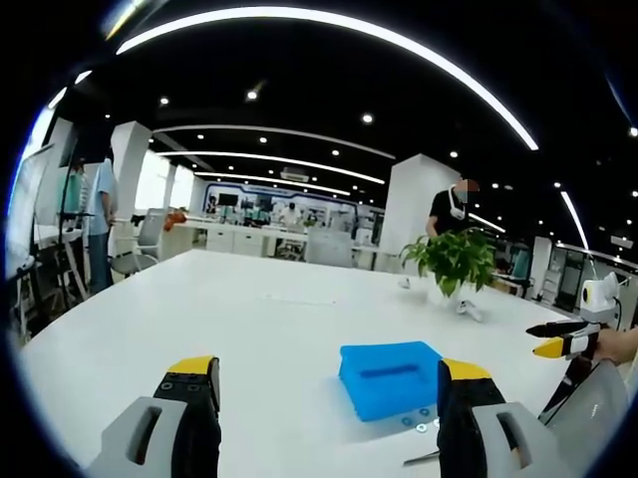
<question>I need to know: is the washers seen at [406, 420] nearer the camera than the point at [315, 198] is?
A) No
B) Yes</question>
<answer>B) Yes</answer>
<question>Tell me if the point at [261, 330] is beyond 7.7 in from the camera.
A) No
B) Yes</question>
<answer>B) Yes</answer>
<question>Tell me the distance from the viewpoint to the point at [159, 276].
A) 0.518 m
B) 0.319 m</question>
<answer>A) 0.518 m</answer>
